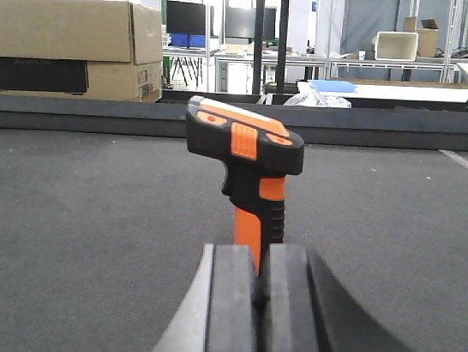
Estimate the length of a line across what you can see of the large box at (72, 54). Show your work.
Real span ≈ 21.8 cm
Edge pixels: (70, 96), (75, 0)
Span in the image = sqrt((75 - 70)^2 + (96 - 0)^2) = 96 px
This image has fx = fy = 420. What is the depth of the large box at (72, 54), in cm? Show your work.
Distance from the camera = focal length * real span / span in the image = 420 * 21.8 / 96 = 95.4 cm
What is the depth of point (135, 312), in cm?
38.0
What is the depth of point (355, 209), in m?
0.615
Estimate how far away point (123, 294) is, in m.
0.404
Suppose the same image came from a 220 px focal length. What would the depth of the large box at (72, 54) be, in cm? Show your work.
Distance from the camera = focal length * real span / span in the image = 220 * 21.8 / 96 = 50.0 cm
